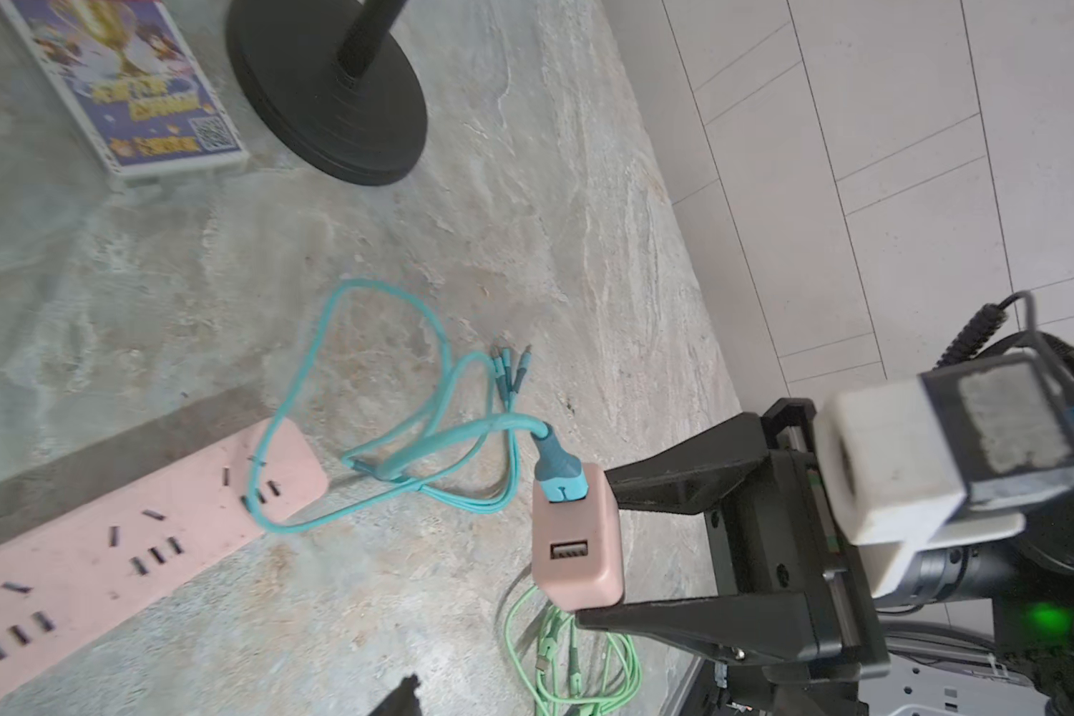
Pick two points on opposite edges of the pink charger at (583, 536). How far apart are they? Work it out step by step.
True size ≈ 2.8 cm
Edge pixels: (532, 540), (619, 534)
Size in the image = √((619 − 532)² + (540 − 534)²) = 87 px
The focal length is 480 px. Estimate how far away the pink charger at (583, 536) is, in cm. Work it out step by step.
Distance from the camera = focal length × true size / size in the image = 480 × 2.8 / 87 = 15.4 cm
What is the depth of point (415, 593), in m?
0.298
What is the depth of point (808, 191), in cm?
54.9
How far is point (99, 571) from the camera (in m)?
0.182
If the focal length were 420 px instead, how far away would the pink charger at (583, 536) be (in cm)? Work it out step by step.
Distance from the camera = focal length × true size / size in the image = 420 × 2.8 / 87 = 13.5 cm
